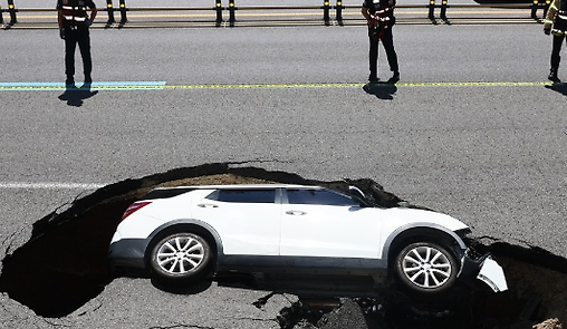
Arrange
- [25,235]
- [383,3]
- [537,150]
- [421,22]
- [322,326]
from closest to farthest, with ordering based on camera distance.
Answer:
[322,326] < [25,235] < [537,150] < [383,3] < [421,22]

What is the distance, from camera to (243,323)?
6.04 meters

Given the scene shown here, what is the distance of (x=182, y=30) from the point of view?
622 inches

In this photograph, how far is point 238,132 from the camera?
33.1 ft

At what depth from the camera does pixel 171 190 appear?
7.24 m

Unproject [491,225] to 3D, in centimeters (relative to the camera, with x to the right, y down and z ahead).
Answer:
(241, 71, 762)

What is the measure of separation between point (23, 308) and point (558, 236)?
567cm

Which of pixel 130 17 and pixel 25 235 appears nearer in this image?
pixel 25 235

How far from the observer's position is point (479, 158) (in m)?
9.24

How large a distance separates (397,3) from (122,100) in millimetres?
9472

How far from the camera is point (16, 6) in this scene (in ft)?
58.8

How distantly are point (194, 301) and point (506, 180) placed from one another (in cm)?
459

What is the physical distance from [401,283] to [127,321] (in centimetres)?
257

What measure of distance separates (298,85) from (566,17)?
4.95 m

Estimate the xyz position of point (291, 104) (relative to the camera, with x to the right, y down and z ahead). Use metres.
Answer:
(0.14, -1.03, 11.25)

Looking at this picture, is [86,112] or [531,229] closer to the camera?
[531,229]

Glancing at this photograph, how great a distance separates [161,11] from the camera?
17567 millimetres

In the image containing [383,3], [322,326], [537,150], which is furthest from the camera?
[383,3]

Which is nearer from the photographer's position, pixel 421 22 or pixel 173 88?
pixel 173 88

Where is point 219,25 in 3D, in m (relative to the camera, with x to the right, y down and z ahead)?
(-1.58, -3.44, 16.26)

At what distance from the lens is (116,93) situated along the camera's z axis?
11.8 meters

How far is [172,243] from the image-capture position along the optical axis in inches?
258

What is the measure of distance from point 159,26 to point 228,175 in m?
8.49
